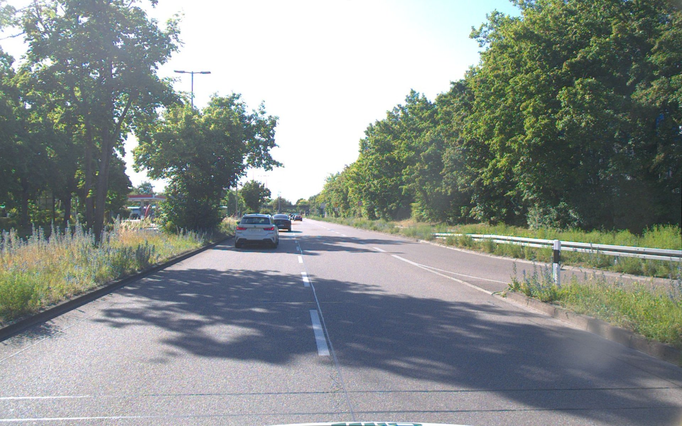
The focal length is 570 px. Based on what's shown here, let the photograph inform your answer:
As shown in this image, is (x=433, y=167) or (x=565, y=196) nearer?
(x=565, y=196)

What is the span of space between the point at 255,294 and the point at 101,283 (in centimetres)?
293

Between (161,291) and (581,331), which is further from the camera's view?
(161,291)

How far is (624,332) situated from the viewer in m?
7.17

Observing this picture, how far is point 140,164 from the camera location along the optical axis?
29959mm

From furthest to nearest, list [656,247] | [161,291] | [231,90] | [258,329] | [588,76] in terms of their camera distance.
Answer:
1. [231,90]
2. [588,76]
3. [656,247]
4. [161,291]
5. [258,329]

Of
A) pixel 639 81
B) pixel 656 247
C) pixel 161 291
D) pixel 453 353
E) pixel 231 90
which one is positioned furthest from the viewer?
pixel 231 90

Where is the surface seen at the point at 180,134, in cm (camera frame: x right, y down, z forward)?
(-861, -372, 2984)

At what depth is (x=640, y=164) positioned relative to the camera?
23.9 m

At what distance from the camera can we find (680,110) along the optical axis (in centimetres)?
2235

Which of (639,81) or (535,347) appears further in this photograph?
(639,81)

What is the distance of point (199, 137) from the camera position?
1199 inches

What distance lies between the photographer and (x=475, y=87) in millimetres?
34428

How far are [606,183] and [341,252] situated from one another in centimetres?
1339

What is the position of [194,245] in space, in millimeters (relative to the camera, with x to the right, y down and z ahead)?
(-5966, 1327, 22516)

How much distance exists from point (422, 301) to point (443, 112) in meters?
38.4

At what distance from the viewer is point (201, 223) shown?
3125 cm

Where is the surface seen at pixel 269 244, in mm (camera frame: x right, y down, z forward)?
(-3281, 1436, 24515)

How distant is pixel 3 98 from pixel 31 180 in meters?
7.73

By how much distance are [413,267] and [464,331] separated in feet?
30.8

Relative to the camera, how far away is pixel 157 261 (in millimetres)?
15493

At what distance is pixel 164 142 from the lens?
31102 millimetres

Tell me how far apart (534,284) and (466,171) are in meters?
28.7
